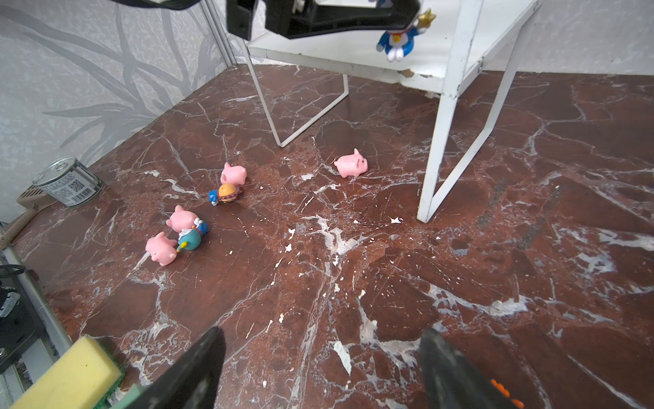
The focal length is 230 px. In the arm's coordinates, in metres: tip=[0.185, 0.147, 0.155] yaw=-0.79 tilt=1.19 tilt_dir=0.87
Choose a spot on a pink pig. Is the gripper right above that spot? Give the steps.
Pink pig: at (351, 164)
Going straight down, the gripper lands at: (352, 382)
Offset right in the image ≈ 0.026 m
Offset up in the image ≈ 0.245 m
Image right, in the arm's axes = (cos(yaw), sin(yaw)) = (cos(-0.79), sin(-0.79)) = (0.704, -0.710)
Image up, in the arm's axes = (-sin(yaw), cos(yaw)) = (0.710, 0.704)
Move = offset right × image right + offset up × image up = 0.026 × (0.704, -0.710) + 0.245 × (0.710, 0.704) = (0.192, 0.154) m
Target = tip + move = (0.185, 0.147) + (0.192, 0.154) = (0.377, 0.301) m
Distance to move = √(0.192² + 0.154²) = 0.246 m
Lined up (within 0.02 m)? 0.246 ≥ 0.02, so no
